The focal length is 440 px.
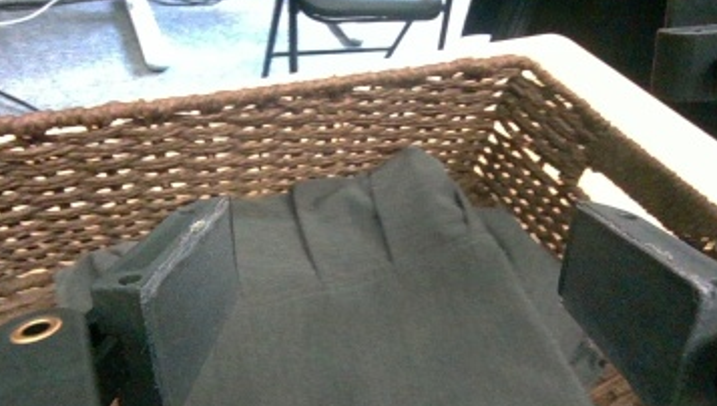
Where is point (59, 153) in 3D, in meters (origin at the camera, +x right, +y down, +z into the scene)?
(-0.141, -0.023, 0.204)

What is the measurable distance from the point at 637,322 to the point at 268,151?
224 millimetres

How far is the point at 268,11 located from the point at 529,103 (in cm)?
172.4

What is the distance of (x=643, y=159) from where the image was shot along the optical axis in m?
0.249

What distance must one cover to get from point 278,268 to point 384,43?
4.986ft

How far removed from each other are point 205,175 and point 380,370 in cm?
14.8

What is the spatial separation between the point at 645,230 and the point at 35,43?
1.826 metres

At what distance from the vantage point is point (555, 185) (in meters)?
0.307

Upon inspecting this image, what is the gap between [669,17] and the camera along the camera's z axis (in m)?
0.216

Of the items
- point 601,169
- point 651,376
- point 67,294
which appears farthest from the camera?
point 601,169

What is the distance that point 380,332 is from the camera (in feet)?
0.747

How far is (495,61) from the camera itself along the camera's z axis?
0.298 meters

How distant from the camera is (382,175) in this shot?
0.280m

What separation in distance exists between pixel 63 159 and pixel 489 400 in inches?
9.26

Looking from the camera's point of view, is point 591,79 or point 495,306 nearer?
point 495,306

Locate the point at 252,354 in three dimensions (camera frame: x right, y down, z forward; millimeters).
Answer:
(-52, 74, 211)

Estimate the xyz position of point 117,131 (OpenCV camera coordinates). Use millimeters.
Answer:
(-116, -34, 210)

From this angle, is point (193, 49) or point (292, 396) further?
point (193, 49)

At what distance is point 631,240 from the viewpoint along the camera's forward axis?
7.8 centimetres

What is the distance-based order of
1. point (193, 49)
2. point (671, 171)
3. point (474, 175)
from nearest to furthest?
1. point (671, 171)
2. point (474, 175)
3. point (193, 49)

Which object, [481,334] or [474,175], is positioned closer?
[481,334]

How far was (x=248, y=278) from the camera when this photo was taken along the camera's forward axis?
0.742 feet

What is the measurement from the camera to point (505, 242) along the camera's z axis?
0.261 m
